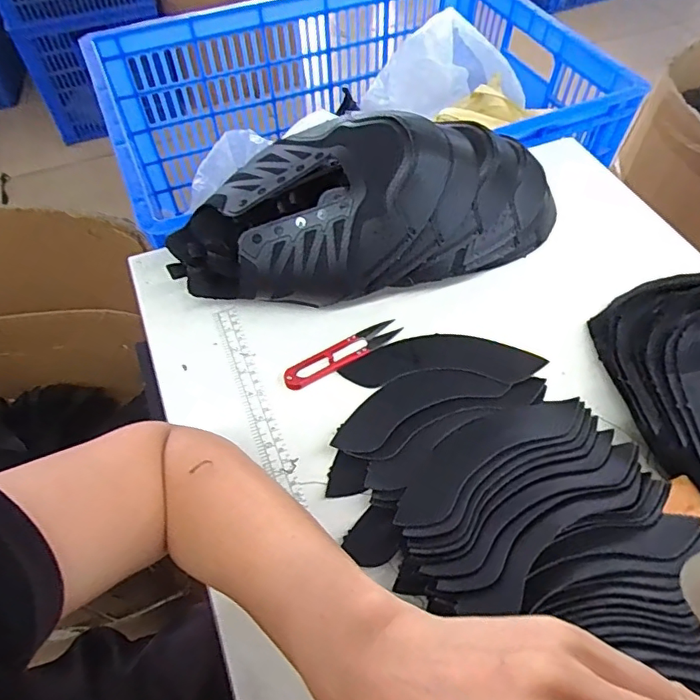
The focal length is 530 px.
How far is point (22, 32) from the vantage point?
1.632 metres

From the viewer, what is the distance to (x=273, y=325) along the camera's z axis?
494 mm

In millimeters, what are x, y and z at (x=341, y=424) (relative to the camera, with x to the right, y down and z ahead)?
(-7, 61, 432)

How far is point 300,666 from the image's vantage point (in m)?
0.211

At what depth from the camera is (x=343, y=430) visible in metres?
0.425

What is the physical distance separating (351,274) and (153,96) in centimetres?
63.6

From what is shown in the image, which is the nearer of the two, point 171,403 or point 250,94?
point 171,403

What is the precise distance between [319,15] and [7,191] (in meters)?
1.589

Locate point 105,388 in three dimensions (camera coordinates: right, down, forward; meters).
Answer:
(-0.555, 0.087, 1.202)

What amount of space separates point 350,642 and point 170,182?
37.62 inches

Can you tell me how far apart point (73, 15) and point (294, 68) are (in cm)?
128.1

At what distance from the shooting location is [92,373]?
117.9 centimetres

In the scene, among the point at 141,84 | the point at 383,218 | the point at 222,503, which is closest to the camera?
the point at 222,503

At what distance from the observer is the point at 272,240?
0.453 metres

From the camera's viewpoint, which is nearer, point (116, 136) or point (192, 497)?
point (192, 497)

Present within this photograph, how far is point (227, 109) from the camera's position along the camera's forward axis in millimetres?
939

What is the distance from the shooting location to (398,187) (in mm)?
438

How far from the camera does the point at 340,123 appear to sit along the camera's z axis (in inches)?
18.93

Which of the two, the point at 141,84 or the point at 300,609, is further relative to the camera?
the point at 141,84

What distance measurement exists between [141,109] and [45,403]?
65.1cm

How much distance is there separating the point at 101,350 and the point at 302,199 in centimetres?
80.5

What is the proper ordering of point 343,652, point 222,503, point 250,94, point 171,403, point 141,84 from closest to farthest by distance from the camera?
point 343,652, point 222,503, point 171,403, point 141,84, point 250,94

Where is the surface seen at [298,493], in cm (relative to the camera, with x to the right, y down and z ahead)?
(-3.9, 11.1, 40.7)
